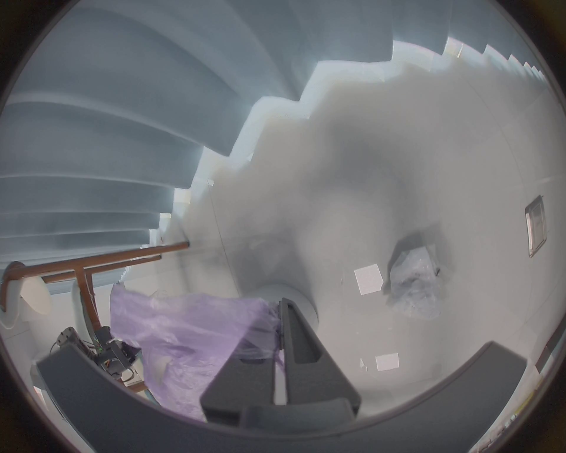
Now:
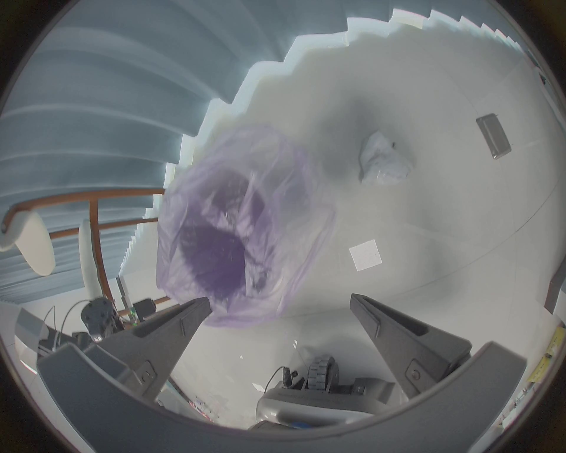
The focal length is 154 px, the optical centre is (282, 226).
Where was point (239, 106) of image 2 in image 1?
[239, 159]
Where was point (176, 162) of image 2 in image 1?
[169, 212]
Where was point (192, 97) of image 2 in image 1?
[179, 145]
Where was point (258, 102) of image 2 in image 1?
[262, 159]
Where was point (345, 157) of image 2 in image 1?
[372, 262]
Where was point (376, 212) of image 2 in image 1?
[394, 330]
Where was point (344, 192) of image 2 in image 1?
[362, 303]
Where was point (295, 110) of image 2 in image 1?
[313, 184]
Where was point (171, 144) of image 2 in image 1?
[162, 194]
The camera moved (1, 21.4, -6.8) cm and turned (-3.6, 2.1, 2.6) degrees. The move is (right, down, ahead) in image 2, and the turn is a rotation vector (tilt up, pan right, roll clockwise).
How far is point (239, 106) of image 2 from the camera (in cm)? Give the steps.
In image 1: (239, 159)
Lens distortion: too large to triangulate
Estimated depth ~ 43.4 cm
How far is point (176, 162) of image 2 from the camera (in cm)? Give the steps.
In image 1: (169, 212)
Lens distortion: too large to triangulate
Estimated depth ~ 54.9 cm
